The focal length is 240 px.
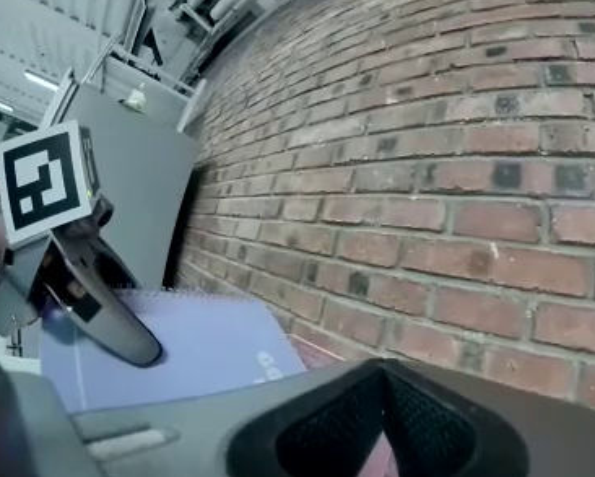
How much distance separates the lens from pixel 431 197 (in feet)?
0.988

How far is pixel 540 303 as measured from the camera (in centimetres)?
17.3

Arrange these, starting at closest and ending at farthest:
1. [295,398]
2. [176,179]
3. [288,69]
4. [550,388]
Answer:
[295,398], [550,388], [288,69], [176,179]

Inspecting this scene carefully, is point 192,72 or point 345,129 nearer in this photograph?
point 345,129

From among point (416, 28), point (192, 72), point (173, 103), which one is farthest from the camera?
point (192, 72)

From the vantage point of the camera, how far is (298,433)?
2.48 inches

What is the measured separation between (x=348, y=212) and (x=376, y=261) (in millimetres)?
104

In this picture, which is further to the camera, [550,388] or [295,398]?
[550,388]

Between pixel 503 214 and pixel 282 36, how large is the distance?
45.64 inches

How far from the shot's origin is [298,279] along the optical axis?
46.8 cm

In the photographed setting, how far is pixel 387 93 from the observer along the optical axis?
0.407 metres

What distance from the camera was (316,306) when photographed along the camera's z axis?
1.377ft

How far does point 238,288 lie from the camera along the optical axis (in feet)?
2.060

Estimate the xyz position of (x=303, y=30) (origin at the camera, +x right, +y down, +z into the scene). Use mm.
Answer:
(-32, -789, 799)

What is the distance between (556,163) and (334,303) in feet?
1.250

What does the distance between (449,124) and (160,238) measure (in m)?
0.963

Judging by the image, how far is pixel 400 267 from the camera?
1.036 feet

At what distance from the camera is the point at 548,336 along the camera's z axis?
15.8cm

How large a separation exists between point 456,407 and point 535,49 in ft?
1.605

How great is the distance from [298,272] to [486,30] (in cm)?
58.1

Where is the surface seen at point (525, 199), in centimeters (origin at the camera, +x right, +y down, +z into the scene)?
(26.3, -4.9, 20.3)

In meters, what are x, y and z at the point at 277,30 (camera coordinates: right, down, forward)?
(-0.166, -0.999, 1.030)

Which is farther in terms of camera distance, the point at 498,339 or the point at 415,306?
the point at 415,306
